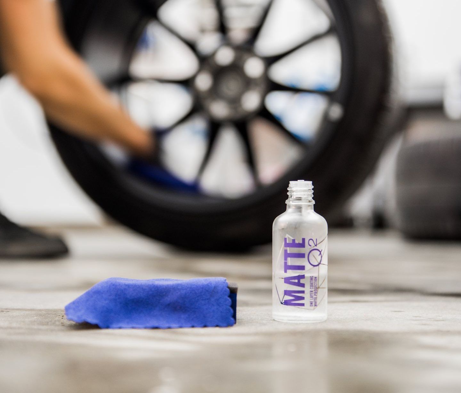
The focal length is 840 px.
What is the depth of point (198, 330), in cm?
52.7
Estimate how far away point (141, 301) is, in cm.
53.7
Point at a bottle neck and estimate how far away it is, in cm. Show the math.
Pixel: (300, 196)
Edge pixels: (299, 210), (302, 180)
Size in pixels = √((302 - 299)² + (210 - 180)²) = 30 px
Physical size ≈ 2.1 cm
Distance = focal length × physical size / size in pixels = 840 × 2.1 / 30 = 58.8 cm
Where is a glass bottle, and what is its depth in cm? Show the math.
Pixel: (299, 258)
Edge pixels: (299, 321), (301, 180)
Size in pixels = √((301 - 299)² + (321 - 180)²) = 141 px
Physical size ≈ 9.3 cm
Distance = focal length × physical size / size in pixels = 840 × 9.3 / 141 = 55.4 cm
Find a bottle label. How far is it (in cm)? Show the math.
Pixel: (302, 272)
Edge pixels: (299, 306), (304, 238)
Size in pixels = √((304 - 299)² + (306 - 238)²) = 68 px
Physical size ≈ 4.5 cm
Distance = focal length × physical size / size in pixels = 840 × 4.5 / 68 = 55.6 cm
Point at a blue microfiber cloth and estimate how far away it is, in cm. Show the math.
Pixel: (155, 303)
Edge pixels: (65, 306), (235, 300)
Size in pixels = √((235 - 65)² + (306 - 300)²) = 170 px
Physical size ≈ 10.9 cm
Distance = focal length × physical size / size in pixels = 840 × 10.9 / 170 = 53.9 cm
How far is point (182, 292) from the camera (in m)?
0.536
